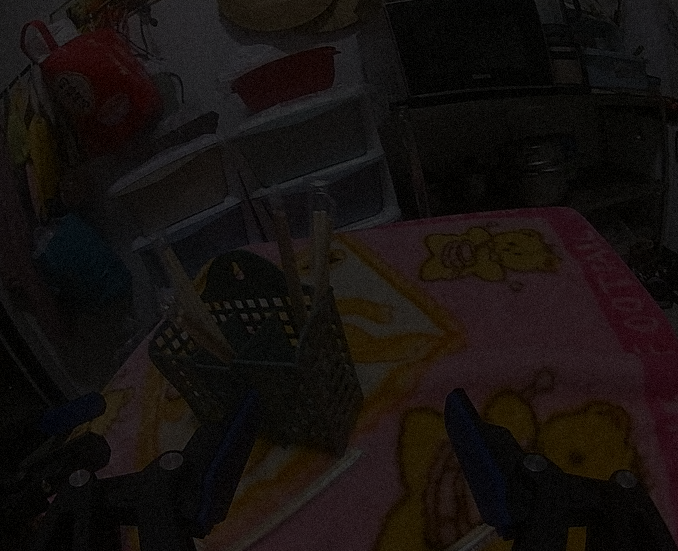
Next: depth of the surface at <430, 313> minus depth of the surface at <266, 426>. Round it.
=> 0.11 m
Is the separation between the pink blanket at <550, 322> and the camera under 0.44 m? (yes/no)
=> Yes
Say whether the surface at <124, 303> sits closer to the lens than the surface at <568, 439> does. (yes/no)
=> No
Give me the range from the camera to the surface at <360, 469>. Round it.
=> 0.24 m
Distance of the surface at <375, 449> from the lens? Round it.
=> 0.25 m
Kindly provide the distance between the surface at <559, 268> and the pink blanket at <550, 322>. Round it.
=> 0.12 m
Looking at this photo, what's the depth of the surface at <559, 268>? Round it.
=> 0.39 m
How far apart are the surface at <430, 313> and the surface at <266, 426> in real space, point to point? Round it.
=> 0.23 m
